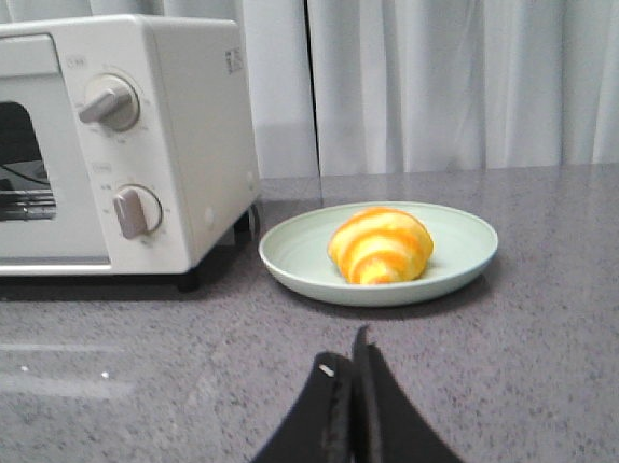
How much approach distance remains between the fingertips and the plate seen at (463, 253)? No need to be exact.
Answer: About 13 in
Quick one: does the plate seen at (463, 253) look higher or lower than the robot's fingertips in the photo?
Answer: Higher
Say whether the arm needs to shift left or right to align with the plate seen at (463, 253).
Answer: Right
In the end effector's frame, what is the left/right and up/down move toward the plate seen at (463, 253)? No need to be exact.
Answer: 4 in to the right and 4 in down
